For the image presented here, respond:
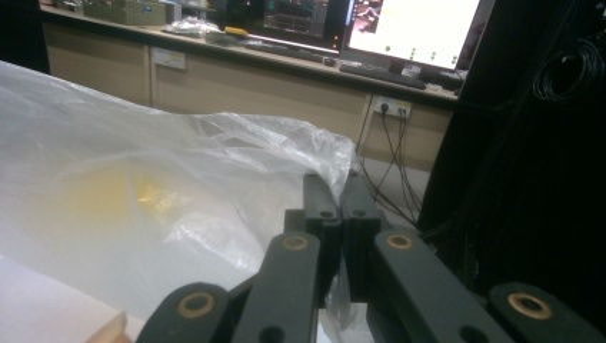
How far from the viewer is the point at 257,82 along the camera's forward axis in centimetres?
165.4

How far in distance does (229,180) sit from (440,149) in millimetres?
1299

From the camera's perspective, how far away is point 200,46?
1.499m

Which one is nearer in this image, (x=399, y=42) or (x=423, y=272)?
(x=423, y=272)

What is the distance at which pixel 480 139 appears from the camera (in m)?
1.194

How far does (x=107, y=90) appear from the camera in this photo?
5.873 ft

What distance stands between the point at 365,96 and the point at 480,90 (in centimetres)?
59.1

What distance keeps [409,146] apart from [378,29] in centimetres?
67.5

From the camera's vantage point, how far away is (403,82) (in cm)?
154.4

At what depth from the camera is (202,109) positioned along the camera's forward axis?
1.769 m

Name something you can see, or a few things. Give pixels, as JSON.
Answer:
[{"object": "film", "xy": [215, 177]}]

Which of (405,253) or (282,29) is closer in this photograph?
(405,253)

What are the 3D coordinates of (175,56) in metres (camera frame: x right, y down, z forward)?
(-0.674, -0.608, 1.635)

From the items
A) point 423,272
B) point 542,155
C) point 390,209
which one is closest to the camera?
point 423,272

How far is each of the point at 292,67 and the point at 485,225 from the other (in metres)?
1.070

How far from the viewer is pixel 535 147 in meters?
1.057

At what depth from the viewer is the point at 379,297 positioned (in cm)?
7.0

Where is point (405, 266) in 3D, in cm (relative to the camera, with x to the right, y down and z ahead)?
(2.1, 1.9, 6.3)
